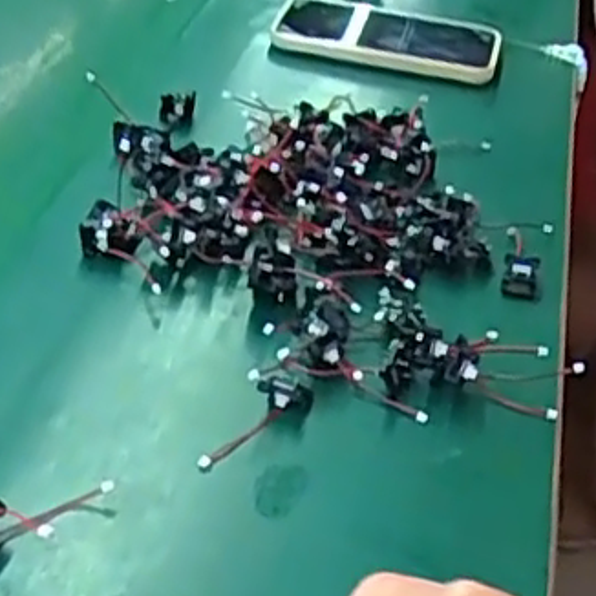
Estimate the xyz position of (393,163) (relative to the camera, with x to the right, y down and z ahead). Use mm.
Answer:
(61, -85, 670)

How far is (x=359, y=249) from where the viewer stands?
1.921ft

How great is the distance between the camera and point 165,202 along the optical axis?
61.3 centimetres

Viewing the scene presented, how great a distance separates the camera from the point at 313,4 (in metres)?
0.896

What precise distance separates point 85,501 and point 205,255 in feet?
0.593

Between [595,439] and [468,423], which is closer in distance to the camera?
[468,423]

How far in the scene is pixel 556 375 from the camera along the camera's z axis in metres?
0.507

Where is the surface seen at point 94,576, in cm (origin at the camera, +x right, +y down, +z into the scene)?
(-8.1, 11.0, 41.6)

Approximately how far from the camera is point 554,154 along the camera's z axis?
32.08 inches

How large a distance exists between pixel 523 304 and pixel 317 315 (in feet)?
0.421

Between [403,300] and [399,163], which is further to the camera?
[399,163]

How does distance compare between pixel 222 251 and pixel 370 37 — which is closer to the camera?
pixel 222 251

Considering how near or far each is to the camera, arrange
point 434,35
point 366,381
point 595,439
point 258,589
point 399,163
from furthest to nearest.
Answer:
point 595,439, point 434,35, point 399,163, point 366,381, point 258,589

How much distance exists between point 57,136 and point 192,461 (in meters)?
0.293

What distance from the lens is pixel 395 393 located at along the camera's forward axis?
50.8 cm

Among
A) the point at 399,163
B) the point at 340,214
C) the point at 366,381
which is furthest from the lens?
the point at 399,163

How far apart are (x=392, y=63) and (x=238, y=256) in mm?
298

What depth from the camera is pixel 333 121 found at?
0.694 meters

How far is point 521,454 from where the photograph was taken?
48.9 cm

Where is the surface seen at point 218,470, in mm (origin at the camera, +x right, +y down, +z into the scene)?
(-36, 77, 470)

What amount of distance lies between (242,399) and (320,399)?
0.038 metres

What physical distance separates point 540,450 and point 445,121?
378mm

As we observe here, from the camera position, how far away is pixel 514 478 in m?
0.476
